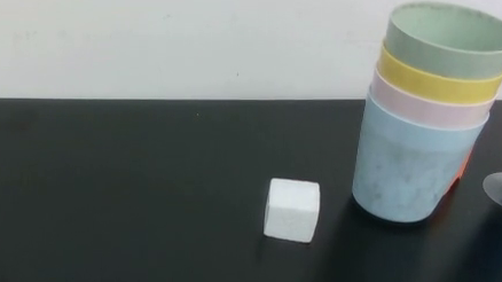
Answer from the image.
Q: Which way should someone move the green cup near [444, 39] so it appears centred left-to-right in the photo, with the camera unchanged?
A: Left.
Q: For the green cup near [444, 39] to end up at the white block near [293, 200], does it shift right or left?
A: Left.
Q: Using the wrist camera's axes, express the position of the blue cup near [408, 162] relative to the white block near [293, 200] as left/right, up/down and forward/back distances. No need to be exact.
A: Right by 0.07 metres; up by 0.02 metres; back by 0.01 metres.
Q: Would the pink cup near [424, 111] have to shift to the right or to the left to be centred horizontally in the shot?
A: Left.
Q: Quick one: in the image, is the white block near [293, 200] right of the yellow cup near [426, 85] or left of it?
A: Left.
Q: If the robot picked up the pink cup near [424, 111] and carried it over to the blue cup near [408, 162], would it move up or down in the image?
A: Down.
